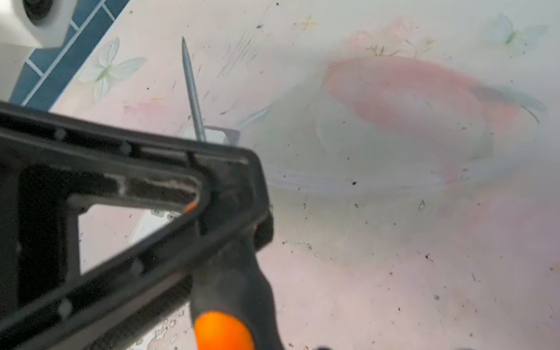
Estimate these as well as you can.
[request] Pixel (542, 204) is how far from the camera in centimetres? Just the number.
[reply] 31.8
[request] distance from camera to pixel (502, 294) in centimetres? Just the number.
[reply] 30.1
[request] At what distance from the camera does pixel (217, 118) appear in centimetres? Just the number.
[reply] 45.0
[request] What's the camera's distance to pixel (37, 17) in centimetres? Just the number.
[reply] 12.1
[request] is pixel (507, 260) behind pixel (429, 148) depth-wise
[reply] No.
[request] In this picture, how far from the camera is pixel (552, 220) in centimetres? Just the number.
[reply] 31.2
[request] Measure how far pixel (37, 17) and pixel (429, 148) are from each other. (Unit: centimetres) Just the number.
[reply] 30.9
